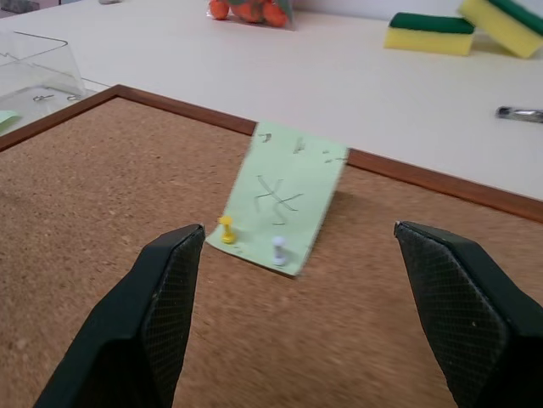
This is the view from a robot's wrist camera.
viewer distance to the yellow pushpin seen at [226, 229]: 0.164 m.
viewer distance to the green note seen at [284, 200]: 0.171 m.
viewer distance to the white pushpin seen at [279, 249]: 0.161 m.
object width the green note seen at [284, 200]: 0.050 m.
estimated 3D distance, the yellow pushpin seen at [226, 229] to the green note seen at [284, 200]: 0.033 m.
